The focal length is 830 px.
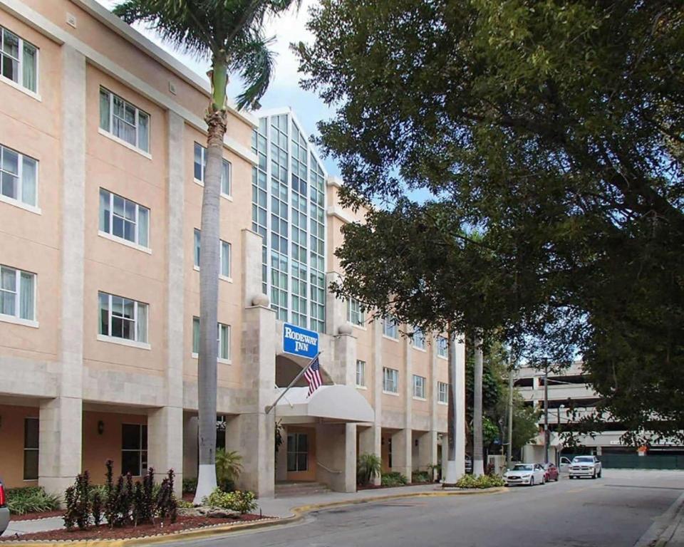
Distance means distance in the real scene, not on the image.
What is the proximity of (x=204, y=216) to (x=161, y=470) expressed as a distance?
788cm

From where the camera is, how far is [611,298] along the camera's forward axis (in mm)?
10945

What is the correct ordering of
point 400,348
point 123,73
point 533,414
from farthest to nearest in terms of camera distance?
point 533,414 → point 400,348 → point 123,73

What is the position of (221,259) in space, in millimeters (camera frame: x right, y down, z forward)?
(-4276, -495, 29484)

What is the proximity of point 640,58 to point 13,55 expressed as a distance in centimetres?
1731

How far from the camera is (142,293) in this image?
2511 centimetres

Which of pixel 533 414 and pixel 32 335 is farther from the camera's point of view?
pixel 533 414

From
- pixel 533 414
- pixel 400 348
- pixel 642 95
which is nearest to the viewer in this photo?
pixel 642 95

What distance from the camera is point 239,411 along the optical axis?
98.0 feet

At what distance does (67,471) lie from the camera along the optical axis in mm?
21250

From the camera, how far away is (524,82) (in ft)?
29.7

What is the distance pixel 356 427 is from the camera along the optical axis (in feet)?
126

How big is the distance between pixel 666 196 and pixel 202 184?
2008cm

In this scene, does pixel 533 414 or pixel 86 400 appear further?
pixel 533 414

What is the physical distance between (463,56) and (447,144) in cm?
175

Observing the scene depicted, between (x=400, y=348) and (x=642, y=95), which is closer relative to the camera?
(x=642, y=95)

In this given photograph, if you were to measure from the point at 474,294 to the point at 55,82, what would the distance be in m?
15.2

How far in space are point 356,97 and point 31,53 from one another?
13.2 meters

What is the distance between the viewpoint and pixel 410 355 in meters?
45.7

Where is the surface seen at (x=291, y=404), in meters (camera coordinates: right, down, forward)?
(-1.87, 4.79, 30.36)

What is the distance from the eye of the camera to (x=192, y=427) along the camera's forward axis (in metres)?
30.6

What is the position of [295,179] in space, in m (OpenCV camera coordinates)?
(-2.04, -4.10, 36.22)

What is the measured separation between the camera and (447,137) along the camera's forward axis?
1244 cm
